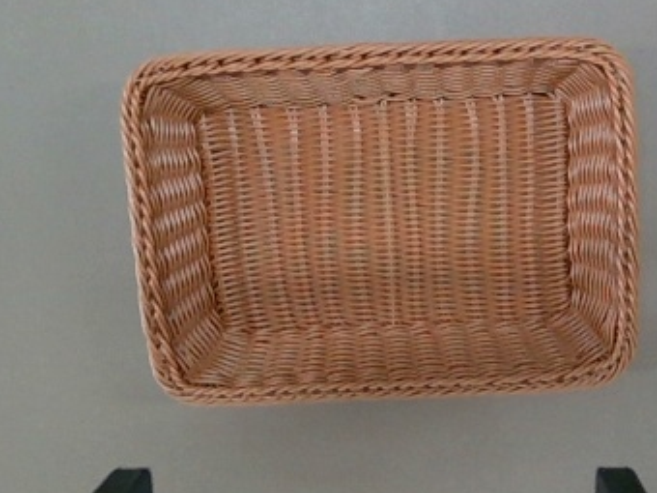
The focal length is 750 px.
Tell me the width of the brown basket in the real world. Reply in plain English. The real width of the brown basket is roughly 24.2 centimetres.
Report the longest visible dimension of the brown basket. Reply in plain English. Lengthwise, the brown basket comes in at around 34.1 centimetres.
